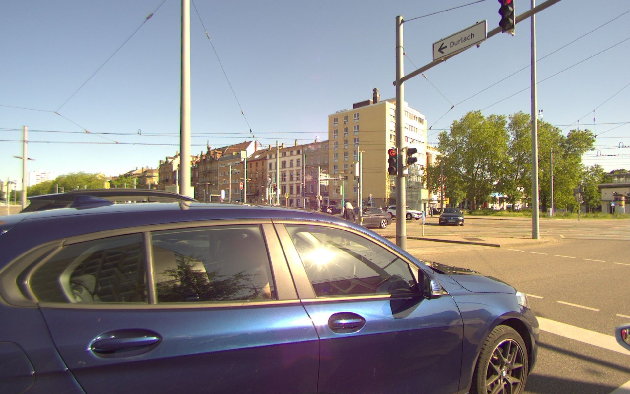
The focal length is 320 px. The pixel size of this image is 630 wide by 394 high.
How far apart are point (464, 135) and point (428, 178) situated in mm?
14542

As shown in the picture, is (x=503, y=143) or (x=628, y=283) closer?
(x=628, y=283)

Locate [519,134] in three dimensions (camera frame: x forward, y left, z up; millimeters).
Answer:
(64314, -40316, 12340)

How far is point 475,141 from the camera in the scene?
2309 inches

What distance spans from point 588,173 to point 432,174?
29845 millimetres

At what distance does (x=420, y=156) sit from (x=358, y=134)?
17.1m

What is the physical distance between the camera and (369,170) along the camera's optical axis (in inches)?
2756

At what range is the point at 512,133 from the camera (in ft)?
223

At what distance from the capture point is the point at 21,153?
2496 cm

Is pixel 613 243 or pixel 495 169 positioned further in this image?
pixel 495 169

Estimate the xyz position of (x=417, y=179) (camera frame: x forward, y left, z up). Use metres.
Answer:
(76.47, -23.65, 4.44)

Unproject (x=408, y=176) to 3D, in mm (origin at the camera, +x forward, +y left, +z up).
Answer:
(73211, -20637, 5003)

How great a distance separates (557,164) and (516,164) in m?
6.44

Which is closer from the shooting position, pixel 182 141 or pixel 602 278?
pixel 602 278

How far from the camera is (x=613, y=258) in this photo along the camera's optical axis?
9.13 m

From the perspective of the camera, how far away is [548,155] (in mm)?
59217

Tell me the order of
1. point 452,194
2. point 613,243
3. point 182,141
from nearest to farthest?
point 182,141 → point 613,243 → point 452,194

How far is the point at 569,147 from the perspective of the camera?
65012 millimetres

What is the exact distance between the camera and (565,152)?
65.8 metres

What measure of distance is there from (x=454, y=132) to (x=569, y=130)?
26087 mm

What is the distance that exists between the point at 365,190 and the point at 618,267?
63041mm

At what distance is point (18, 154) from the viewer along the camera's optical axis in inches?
965

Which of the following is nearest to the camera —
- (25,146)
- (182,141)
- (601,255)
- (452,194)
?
(182,141)
